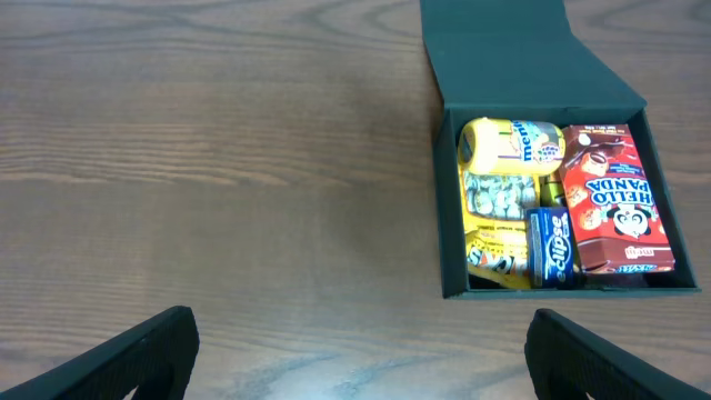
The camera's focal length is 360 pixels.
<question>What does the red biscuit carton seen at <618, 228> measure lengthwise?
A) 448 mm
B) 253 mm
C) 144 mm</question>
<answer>C)</answer>
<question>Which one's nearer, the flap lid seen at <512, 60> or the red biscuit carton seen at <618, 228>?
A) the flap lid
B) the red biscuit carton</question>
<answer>B)</answer>
